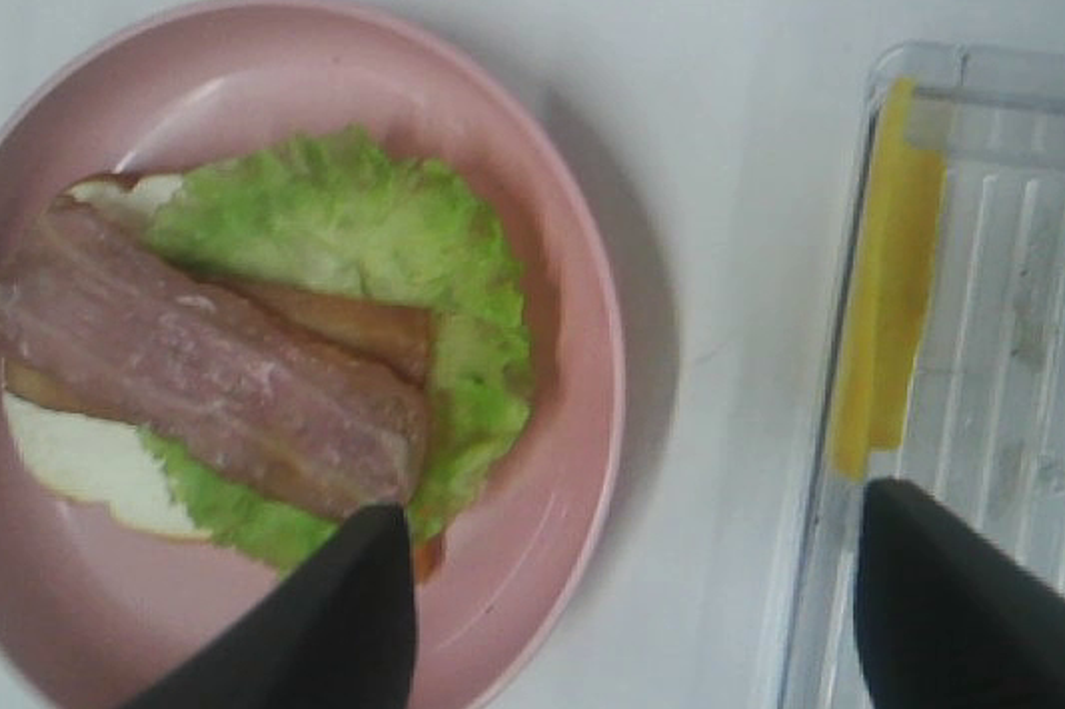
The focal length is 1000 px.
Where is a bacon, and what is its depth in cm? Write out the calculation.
Location: (302, 420)
Edge pixels: (4, 264), (414, 484)
Span in pixels = √((414 - 4)² + (484 - 264)²) = 465 px
Real span ≈ 13.3 cm
Depth = focal length × real span / span in pixels = 1000 × 13.3 / 465 = 28.6 cm
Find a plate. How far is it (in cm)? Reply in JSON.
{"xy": [92, 606], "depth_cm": 29.5}
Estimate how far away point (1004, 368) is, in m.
0.273
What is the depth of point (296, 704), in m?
0.082
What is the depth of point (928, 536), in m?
0.102
